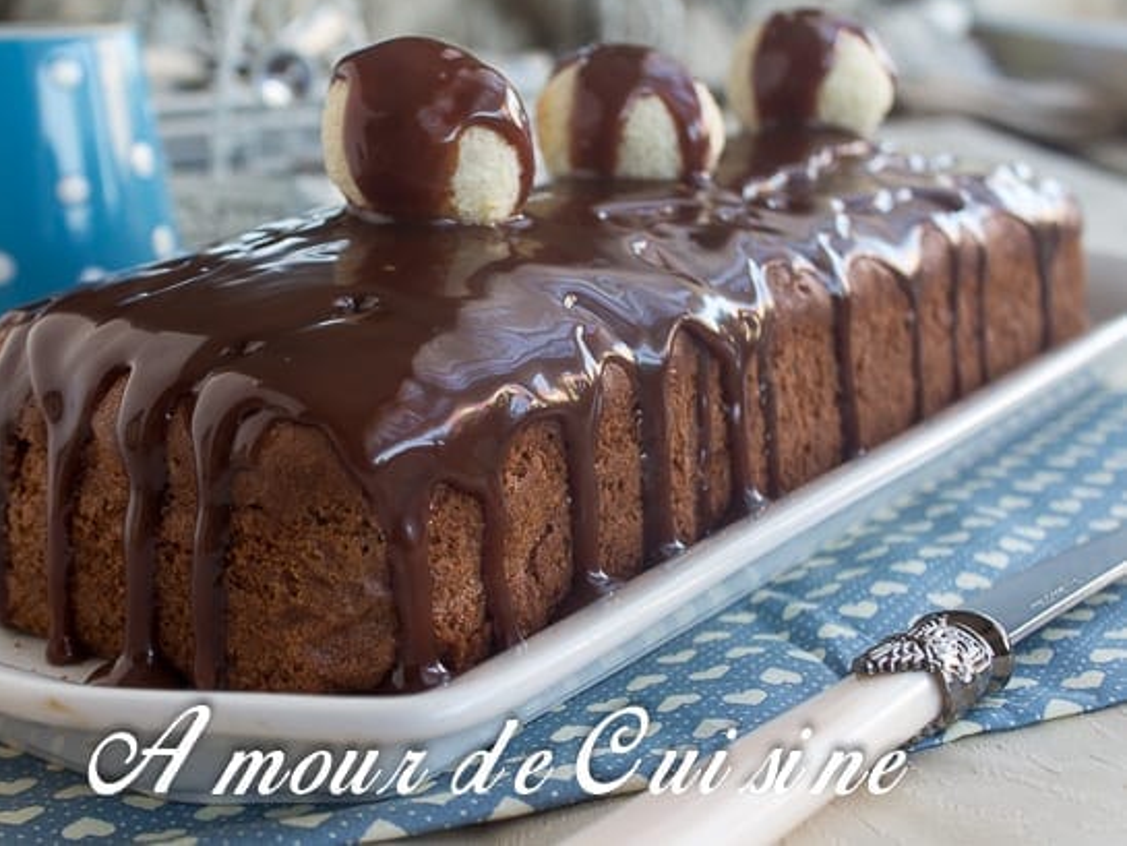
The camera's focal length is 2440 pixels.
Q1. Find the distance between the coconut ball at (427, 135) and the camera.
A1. Maybe 0.460 m.

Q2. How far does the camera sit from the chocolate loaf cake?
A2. The camera is 0.405 m from the chocolate loaf cake.

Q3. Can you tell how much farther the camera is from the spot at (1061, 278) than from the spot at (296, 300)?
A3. I'd say 0.177 m.

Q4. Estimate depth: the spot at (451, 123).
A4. It's about 0.461 m away.

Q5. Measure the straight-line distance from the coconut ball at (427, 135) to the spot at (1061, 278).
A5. About 0.207 m apart.

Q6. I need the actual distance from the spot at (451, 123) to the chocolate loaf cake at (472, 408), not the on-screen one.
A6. 0.077 m or so.

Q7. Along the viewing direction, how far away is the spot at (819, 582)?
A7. Around 0.465 m.

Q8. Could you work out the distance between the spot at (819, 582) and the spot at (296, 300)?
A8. Around 0.117 m, point to point.

